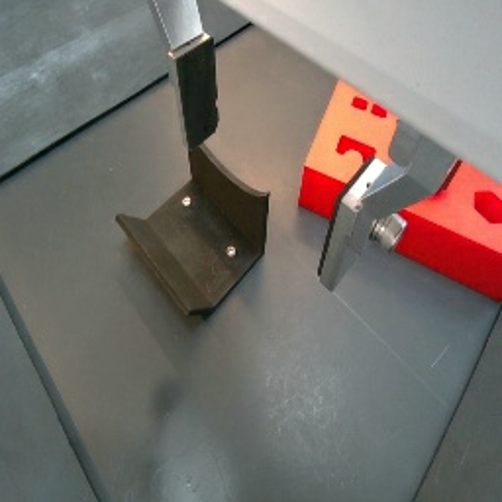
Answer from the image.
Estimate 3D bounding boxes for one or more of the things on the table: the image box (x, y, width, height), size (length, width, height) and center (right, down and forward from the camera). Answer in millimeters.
black metal bracket: [116, 147, 153, 169]; [118, 105, 60]; [-61, -18, 319] mm

